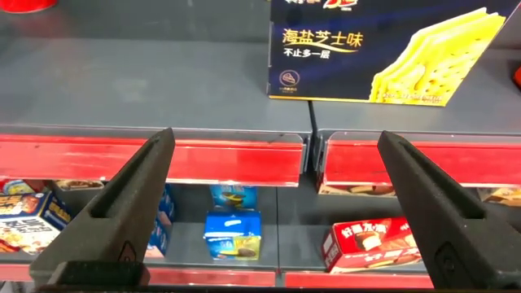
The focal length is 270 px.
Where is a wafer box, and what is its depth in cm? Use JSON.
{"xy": [369, 51], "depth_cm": 20.0}
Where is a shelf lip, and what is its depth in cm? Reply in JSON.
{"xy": [210, 161], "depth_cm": 22.4}
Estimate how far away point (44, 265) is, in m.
0.062
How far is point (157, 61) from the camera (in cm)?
28.4
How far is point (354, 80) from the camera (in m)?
0.220
